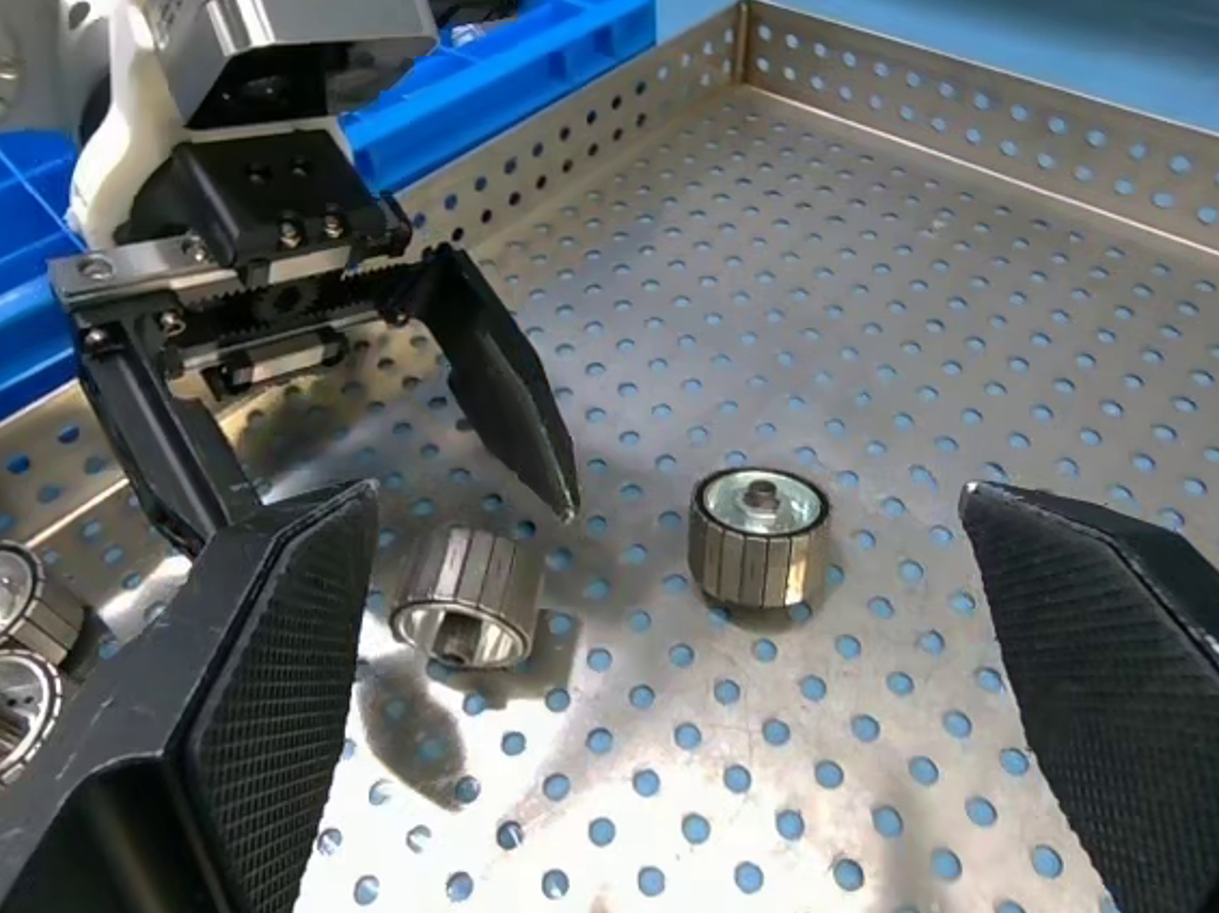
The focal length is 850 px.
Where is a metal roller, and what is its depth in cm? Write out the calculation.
Pixel: (756, 521)
Opposite edges: (689, 539), (825, 539)
Span in pixels = 825 - 689 = 136 px
Physical span ≈ 3.3 cm
Distance from the camera = focal length · physical span / span in pixels = 850 · 3.3 / 136 = 20.6 cm
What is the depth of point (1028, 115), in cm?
32.2
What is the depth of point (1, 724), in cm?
19.2
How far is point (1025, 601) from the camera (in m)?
0.089
